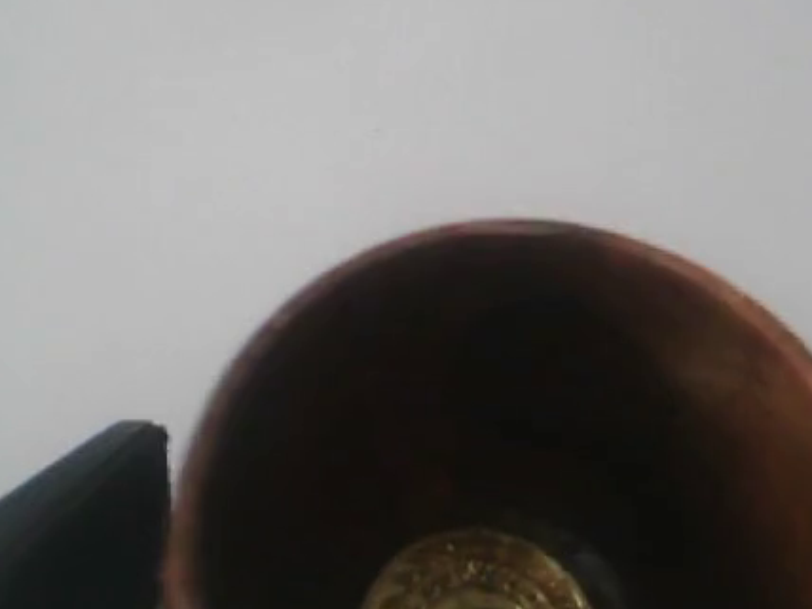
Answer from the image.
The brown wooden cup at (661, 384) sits 3 cm from the gripper's fingertips.
